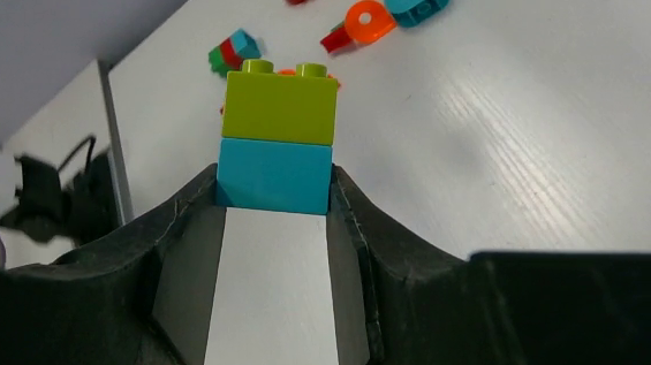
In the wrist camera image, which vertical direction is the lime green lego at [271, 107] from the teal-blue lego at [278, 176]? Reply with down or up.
up
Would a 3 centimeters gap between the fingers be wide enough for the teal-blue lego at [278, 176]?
yes
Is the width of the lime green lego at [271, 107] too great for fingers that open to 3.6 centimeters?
no
